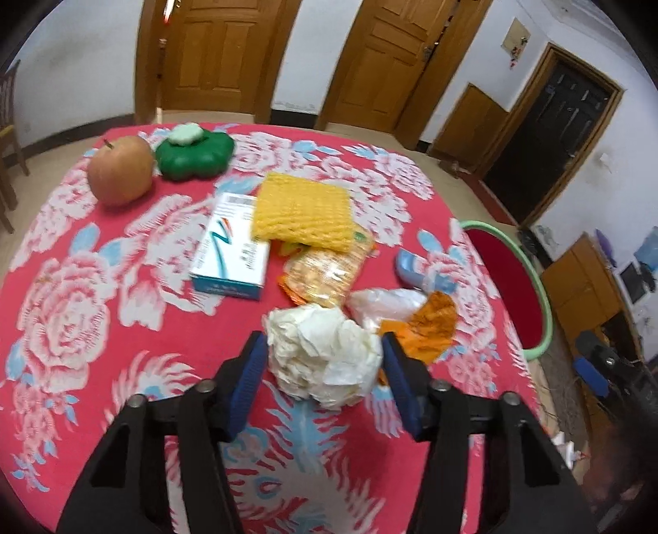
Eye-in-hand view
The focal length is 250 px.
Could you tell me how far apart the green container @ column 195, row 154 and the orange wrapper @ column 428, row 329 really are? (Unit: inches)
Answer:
10.3 in or so.
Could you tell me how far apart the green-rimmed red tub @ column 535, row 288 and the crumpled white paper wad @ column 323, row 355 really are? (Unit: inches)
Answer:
17.7 in or so.
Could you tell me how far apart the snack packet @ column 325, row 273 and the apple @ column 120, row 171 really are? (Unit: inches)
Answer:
7.5 in or so.
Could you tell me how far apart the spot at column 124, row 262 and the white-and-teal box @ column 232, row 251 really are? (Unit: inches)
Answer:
3.7 in or so.
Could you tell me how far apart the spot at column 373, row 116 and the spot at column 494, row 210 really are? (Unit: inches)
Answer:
56.2 in or so.
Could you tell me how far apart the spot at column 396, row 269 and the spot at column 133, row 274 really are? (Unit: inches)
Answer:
8.6 in or so.
